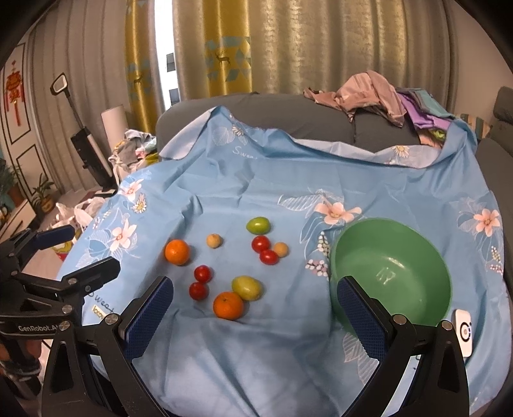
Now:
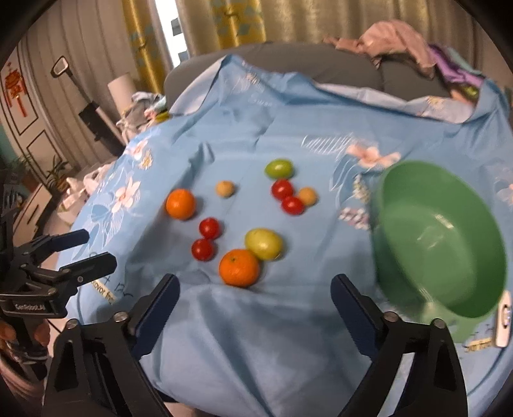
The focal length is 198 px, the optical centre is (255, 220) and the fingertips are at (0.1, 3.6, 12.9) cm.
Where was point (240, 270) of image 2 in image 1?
[230, 307]
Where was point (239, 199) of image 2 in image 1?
[226, 250]
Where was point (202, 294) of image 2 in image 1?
[199, 325]
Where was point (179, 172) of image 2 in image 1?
[174, 223]
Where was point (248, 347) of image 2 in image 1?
[238, 365]
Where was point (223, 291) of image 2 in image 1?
[216, 322]
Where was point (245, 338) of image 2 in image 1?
[236, 358]
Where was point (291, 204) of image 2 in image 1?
[268, 256]
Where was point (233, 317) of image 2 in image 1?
[225, 341]
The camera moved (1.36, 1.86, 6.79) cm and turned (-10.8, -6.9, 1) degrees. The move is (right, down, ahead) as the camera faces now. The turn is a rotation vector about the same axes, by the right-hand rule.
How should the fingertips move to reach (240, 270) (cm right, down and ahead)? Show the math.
Match in image 1: (230, 307)
Lens distortion: too large to triangulate
Estimated depth ≈ 18.8 cm
Right of the camera ≈ -1.4 cm
Down from the camera ≈ 4.9 cm
From the fingertips = (right, down, depth) - fingertips = (-1.4, 4.9, 18.8) - (0.1, 3.6, 12.9) = (-1.5, 1.3, 5.9) cm
Is that point where the fingertips would close? no
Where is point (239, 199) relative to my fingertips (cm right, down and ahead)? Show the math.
Match in image 1: (226, 250)
Lens distortion: small
With the camera's turn undone = (226, 250) rotated by (10.8, 6.9, -1) degrees = (250, 213)
Shift in y = 213 - 199 = 14 px
Pixels from centre = 213 - 220 = -7 px
Depth = (focal length · move down - pixels from centre · move ahead) / shift = (198 · 1.86 - (-7) · 6.79) / 14 = (368.28 - (-47.53)) / 14 = 415.81 / 14 = 29.7 cm
Right of the camera = (x - centre x) · depth / focal length = (239 - 255) · 29.7 / 198 = -2.4 cm
Down from the camera = (y - centre y) · depth / focal length = (199 - 220) · 29.7 / 198 = -3.1 cm
From the fingertips = (right, down, depth) - fingertips = (-2.4, -3.1, 29.7) - (0.1, 3.6, 12.9) = (-2.5, -6.7, 16.8) cm
Is that point where the fingertips would close? no
